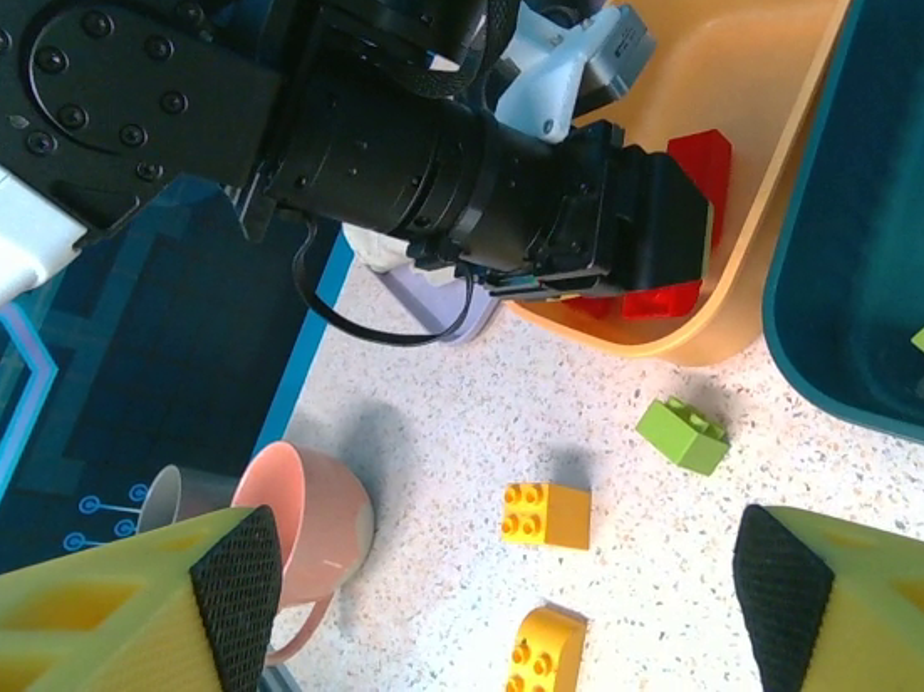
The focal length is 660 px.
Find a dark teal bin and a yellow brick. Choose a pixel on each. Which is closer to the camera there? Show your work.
Dark teal bin: at (909, 210), depth: about 30.0 cm
Yellow brick: at (549, 515), depth: about 34.7 cm
Depths: 30.0 < 34.7
Closer to the camera: dark teal bin
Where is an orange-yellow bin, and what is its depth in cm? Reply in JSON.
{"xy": [742, 4], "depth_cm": 39.9}
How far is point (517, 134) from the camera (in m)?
0.248
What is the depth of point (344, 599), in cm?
50.1
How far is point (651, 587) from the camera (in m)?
0.331
